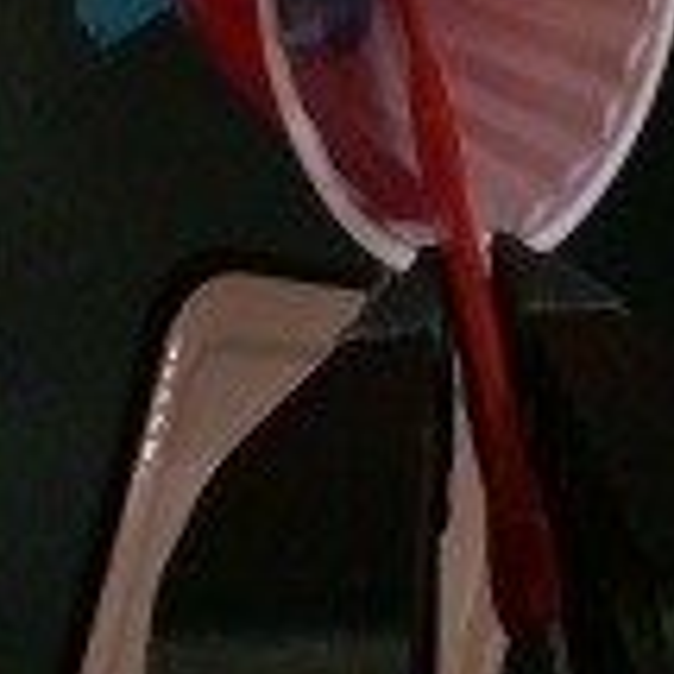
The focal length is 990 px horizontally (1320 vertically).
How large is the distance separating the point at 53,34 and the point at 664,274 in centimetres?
22.7

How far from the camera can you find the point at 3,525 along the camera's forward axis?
0.26 meters

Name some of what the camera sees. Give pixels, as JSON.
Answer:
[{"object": "red knife", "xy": [513, 500]}]

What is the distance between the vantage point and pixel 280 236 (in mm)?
285

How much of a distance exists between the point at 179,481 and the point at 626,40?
15.8cm

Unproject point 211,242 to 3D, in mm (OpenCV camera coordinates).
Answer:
(-34, -20, 275)

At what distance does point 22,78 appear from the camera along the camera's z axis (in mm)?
242

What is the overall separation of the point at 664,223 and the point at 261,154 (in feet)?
0.53

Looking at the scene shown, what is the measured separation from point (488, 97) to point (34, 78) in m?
0.11

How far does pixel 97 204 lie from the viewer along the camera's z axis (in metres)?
0.26

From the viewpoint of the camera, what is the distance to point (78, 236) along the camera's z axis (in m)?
0.26

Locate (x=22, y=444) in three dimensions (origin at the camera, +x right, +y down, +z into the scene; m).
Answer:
(-0.079, 0.020, 0.262)

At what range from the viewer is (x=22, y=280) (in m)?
0.25

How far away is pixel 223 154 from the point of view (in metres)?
0.27

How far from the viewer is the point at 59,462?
0.27 m
